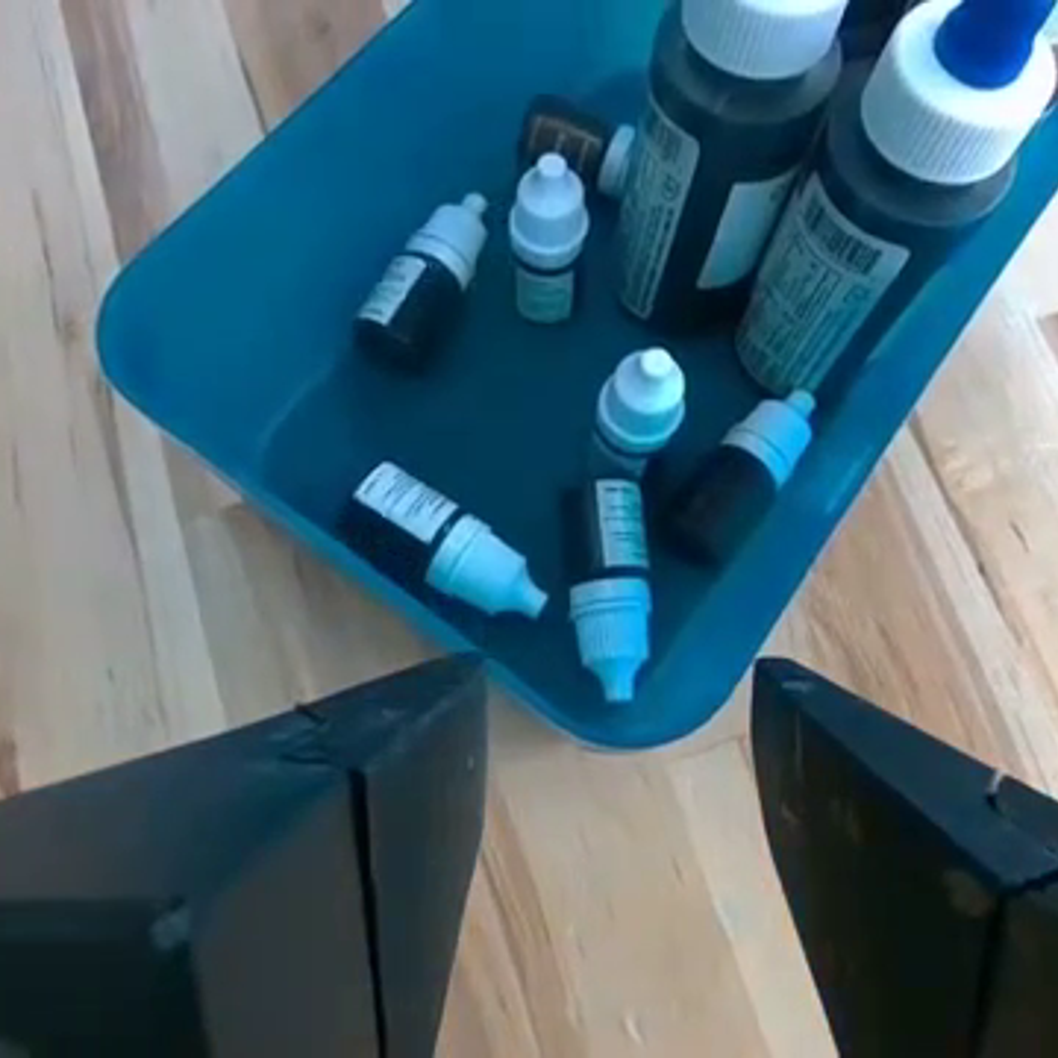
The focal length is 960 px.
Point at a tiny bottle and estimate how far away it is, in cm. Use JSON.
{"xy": [553, 207], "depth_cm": 20.4}
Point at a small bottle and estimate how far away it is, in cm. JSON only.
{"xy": [409, 530], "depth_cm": 20.0}
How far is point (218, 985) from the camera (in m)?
0.038
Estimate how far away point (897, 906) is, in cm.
7.2
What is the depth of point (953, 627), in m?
0.220
